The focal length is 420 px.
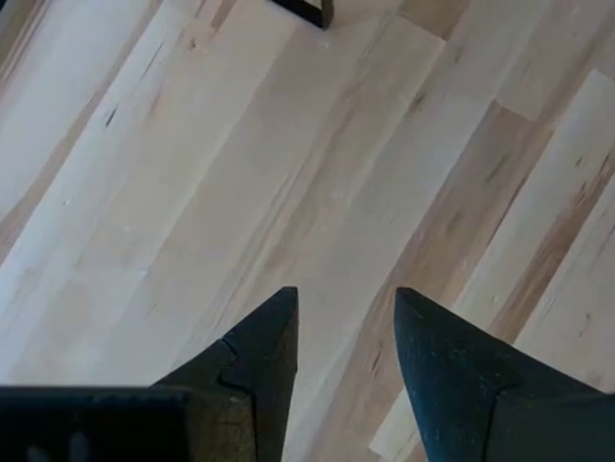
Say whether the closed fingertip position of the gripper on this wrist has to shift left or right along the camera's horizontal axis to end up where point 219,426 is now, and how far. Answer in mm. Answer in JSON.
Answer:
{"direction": "left", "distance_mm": 21}

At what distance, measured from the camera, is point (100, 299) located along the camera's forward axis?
27.3 cm

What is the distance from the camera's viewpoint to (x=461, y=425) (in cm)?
7.0

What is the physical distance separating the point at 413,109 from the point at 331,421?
0.205m

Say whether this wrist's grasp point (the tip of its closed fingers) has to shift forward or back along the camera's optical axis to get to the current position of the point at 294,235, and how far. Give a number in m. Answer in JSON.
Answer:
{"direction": "forward", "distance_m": 0.158}

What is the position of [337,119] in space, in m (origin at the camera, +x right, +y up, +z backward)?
(0.020, 0.072, -0.270)

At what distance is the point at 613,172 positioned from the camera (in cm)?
25.7

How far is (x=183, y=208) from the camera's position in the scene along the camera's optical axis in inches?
10.76

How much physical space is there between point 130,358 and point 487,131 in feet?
0.896

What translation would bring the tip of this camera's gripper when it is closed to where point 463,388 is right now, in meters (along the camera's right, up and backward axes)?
(0.014, -0.006, 0.040)

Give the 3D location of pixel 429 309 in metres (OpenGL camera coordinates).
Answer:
(0.027, -0.017, -0.091)

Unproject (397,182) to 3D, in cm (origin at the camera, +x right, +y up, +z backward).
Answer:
(5.8, 3.1, -26.5)

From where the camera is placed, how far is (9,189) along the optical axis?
0.282 meters

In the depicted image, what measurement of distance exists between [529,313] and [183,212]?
22.9cm

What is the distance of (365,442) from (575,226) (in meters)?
0.189

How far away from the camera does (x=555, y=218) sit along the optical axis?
257 millimetres

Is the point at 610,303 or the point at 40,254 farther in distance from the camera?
the point at 40,254

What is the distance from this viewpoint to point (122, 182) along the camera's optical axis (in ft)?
0.909

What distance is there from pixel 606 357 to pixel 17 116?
16.36 inches

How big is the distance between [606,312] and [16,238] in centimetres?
38.6

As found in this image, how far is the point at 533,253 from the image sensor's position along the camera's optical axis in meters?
0.257

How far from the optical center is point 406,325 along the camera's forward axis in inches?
3.69

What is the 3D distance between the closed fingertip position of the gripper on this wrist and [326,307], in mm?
157
